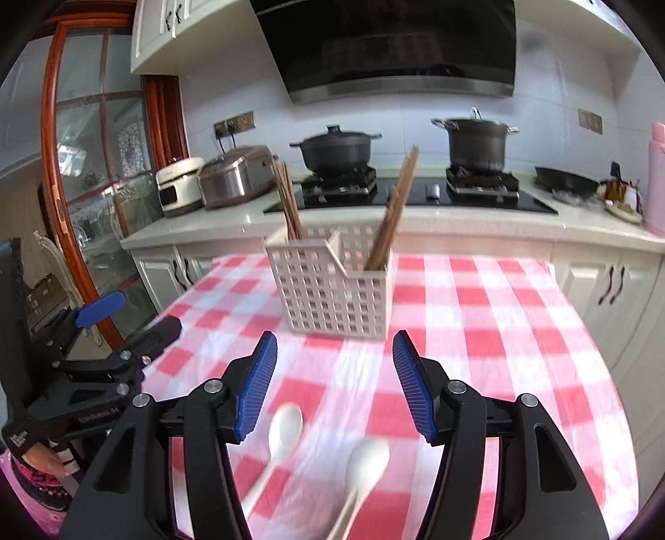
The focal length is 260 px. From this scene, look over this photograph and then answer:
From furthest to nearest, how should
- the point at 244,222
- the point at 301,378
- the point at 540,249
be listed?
the point at 244,222, the point at 540,249, the point at 301,378

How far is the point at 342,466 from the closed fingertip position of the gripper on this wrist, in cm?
15.6

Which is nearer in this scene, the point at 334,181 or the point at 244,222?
the point at 244,222

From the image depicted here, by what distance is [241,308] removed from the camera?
453 millimetres

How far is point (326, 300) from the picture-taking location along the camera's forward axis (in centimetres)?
32.0

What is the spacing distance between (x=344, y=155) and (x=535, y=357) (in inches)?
27.10

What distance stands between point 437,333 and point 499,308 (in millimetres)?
126

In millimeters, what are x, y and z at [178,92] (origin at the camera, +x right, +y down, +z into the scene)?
(-896, -1056, 992)

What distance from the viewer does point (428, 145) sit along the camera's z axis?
0.913 meters

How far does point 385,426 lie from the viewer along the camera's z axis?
225 millimetres

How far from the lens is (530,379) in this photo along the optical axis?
8.78 inches

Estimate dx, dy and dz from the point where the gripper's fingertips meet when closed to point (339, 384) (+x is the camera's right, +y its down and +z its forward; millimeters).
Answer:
(5, 92, 153)

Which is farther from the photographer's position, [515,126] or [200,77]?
[200,77]

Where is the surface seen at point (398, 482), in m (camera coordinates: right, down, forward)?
(0.058, 0.185, 0.168)

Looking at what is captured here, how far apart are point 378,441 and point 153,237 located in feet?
3.082

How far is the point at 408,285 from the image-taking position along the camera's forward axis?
17.81 inches

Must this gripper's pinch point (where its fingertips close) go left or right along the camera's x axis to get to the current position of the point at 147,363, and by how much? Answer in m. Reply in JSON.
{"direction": "left", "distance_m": 0.108}

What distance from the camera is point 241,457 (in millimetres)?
203

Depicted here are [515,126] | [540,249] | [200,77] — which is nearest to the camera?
[540,249]

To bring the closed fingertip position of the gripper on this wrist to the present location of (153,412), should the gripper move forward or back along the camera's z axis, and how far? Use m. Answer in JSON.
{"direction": "back", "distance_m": 0.072}

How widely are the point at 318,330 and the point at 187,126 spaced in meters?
1.458

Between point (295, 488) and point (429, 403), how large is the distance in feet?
0.644

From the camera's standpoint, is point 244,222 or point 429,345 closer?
point 429,345

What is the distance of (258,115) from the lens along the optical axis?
1.017m

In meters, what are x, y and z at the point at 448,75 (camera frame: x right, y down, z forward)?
(0.415, -0.725, 0.652)

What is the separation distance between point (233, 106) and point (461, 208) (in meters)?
1.165

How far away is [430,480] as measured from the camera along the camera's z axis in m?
0.162
